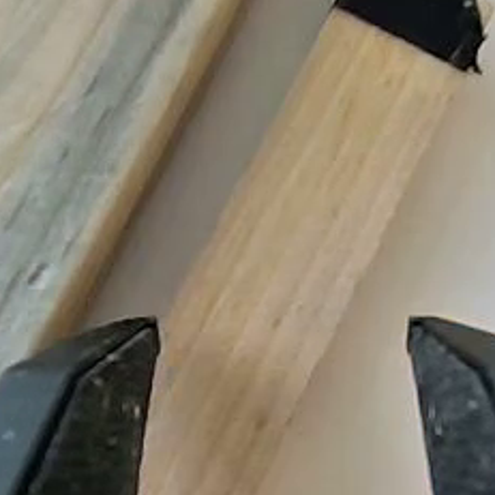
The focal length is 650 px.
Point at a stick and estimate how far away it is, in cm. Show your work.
Location: (264, 296)
Edges: (167, 321), (302, 387)
Span in the image = √((302 − 167)² + (387 − 321)²) = 150 px
Actual span ≈ 2.4 cm
Distance from the camera = focal length × actual span / span in the image = 650 × 2.4 / 150 = 10.4 cm
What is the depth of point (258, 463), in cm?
10.1
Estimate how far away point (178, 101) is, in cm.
10.5
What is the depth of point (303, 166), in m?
0.109
